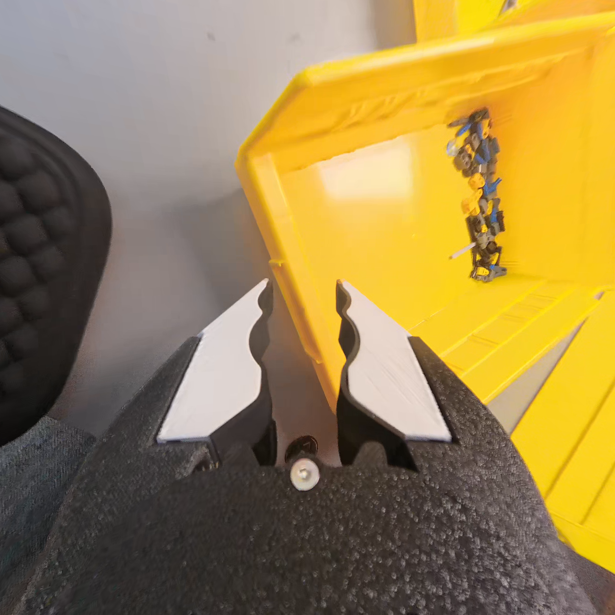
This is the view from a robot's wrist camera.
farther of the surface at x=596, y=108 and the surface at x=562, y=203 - The surface at x=562, y=203
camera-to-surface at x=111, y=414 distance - 179 mm
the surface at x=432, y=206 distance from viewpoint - 257 mm
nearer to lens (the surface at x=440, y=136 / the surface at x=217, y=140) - The surface at x=217, y=140
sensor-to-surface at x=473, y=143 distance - 256 mm
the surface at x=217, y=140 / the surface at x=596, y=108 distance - 294 mm
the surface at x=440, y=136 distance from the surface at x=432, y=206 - 63 mm
